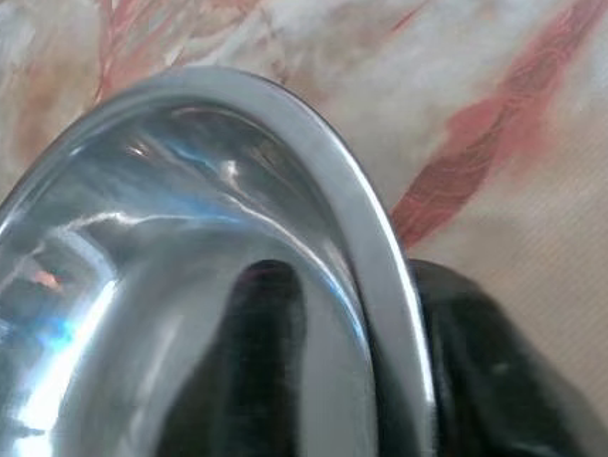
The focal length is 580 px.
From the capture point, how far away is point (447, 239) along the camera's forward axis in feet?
0.428

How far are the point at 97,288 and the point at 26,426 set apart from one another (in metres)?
0.047

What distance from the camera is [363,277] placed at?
79 mm

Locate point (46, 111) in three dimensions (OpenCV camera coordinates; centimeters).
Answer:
(-13.4, -6.1, 29.4)

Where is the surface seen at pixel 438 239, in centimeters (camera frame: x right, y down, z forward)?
(3.1, 0.2, 13.2)

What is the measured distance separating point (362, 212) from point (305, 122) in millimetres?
26

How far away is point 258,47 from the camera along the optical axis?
0.202 metres

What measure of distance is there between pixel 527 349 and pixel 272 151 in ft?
0.209

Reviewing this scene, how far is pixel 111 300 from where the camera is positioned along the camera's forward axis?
0.172m

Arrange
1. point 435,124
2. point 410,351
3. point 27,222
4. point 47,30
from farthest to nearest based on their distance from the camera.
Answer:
point 47,30 → point 27,222 → point 435,124 → point 410,351

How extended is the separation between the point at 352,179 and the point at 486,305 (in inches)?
1.10

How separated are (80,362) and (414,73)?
130 millimetres

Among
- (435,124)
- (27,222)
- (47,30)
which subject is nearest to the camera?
(435,124)

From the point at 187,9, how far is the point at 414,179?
0.496 feet

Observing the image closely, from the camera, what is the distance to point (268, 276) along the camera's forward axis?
0.286 feet

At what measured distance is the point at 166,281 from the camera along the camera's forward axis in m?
0.163

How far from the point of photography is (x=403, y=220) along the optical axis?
139 mm

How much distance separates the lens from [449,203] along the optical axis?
134 mm

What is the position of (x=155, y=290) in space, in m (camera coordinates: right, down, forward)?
(-0.043, 0.018, 0.165)

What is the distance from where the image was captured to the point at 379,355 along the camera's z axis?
71mm

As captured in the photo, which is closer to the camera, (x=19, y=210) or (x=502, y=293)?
(x=502, y=293)

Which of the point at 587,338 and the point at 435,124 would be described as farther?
the point at 435,124

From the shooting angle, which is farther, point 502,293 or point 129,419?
point 129,419
